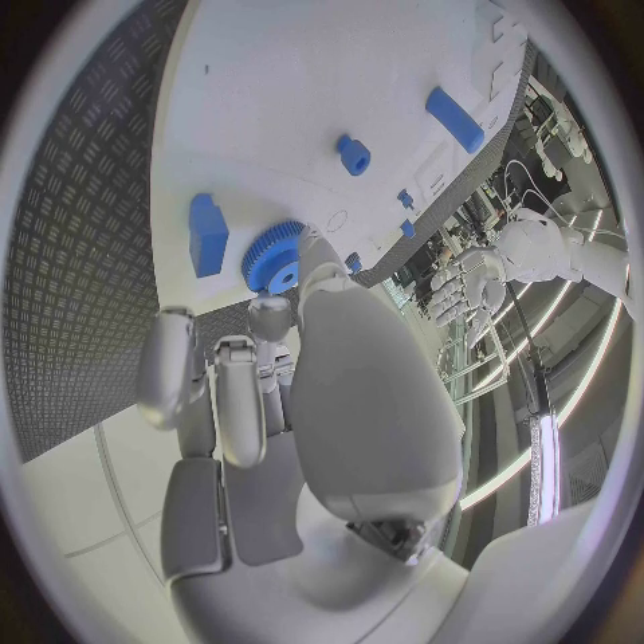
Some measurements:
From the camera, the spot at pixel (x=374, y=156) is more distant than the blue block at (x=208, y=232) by 4.6 centimetres.
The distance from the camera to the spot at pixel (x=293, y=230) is 11.7 centimetres.
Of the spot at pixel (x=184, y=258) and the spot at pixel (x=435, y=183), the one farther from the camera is the spot at pixel (x=435, y=183).
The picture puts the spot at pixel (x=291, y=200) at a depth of 10.5 centimetres.
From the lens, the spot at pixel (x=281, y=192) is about 9.4 centimetres away.
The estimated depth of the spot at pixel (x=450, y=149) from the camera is 14.4 centimetres.
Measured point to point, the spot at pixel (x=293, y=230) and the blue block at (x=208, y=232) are 6.6 centimetres apart.
